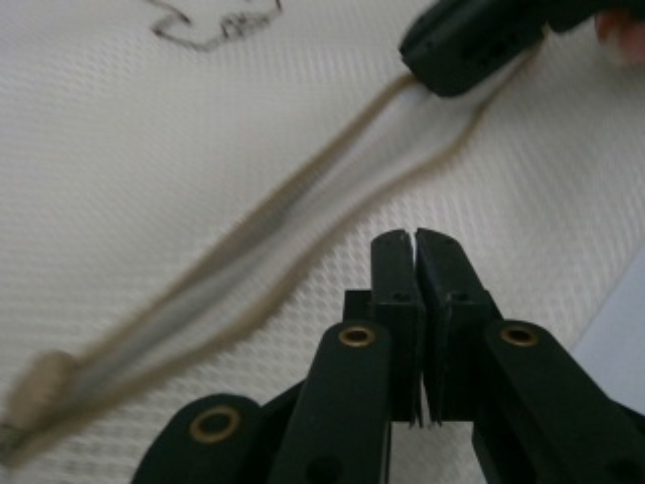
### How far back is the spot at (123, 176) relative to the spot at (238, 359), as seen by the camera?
Around 0.038 m, I think.

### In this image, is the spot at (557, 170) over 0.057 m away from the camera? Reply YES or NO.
YES

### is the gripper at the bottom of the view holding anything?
no, its jaws look closed with nothing between them.

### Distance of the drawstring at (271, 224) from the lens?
I'd estimate 0.137 m.

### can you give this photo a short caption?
a black gripper hovers over a white textured surface with a long tan cord stretched across it.

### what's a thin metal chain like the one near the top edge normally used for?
wearing as jewelry

